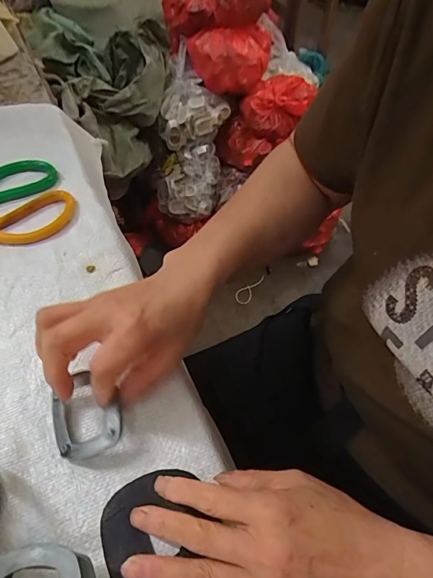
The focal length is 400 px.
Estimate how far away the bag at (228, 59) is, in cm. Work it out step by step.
Edges: (187, 50), (271, 50)
Physical size ≈ 22.6 cm
Size in the image = 271 - 187 = 84 px
Depth = focal length · physical size / size in the image = 400 · 22.6 / 84 = 107.6 cm
